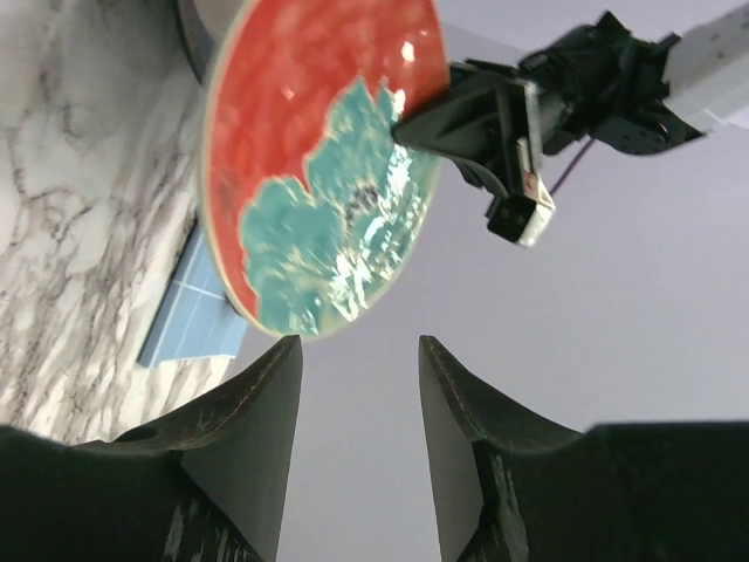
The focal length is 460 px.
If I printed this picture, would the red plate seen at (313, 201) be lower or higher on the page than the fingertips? higher
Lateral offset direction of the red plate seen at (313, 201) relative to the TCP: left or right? left
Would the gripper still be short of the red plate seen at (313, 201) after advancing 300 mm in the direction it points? no
